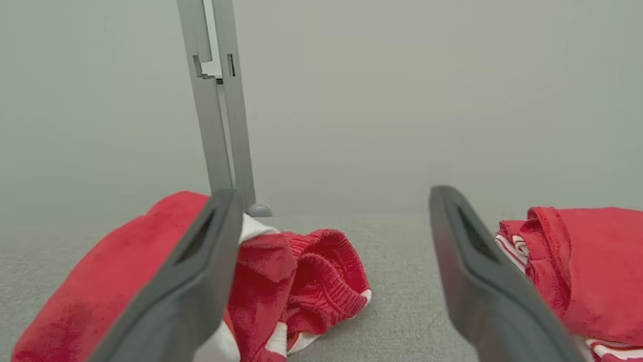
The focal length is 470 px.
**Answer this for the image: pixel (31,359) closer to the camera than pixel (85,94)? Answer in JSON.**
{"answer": true}

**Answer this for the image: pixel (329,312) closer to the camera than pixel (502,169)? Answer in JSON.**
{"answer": true}

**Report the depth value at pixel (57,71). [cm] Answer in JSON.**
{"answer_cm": 73.9}

